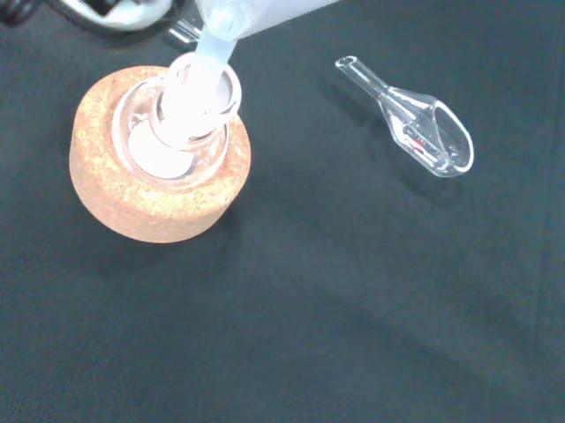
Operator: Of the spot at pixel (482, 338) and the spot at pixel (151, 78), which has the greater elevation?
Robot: the spot at pixel (151, 78)
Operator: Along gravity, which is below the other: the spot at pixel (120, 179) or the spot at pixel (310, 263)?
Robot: the spot at pixel (310, 263)
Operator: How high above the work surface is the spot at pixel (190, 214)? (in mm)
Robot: roughly 28 millimeters
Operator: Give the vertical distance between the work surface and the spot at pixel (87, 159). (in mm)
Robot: roughly 32 millimeters
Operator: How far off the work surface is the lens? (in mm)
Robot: roughly 238 millimeters
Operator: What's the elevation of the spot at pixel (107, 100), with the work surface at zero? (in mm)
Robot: roughly 35 millimeters
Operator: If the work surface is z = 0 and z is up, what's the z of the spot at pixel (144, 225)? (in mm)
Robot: roughly 16 millimeters
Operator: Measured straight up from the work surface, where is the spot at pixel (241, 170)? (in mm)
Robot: roughly 27 millimeters
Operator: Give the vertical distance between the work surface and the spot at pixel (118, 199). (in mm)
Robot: roughly 29 millimeters
